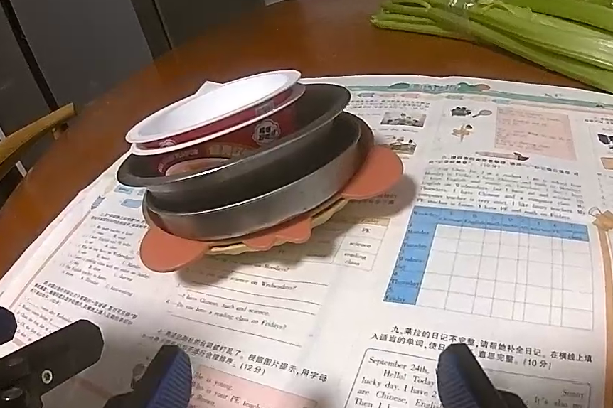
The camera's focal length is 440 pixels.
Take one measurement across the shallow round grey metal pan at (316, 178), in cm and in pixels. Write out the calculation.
Actual span ≈ 13.2 cm
Edge pixels: (163, 228), (372, 143)
Apparent span = √((372 − 163)² + (228 − 143)²) = 226 px
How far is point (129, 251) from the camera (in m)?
0.292
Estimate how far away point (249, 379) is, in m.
0.198
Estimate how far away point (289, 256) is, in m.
0.254
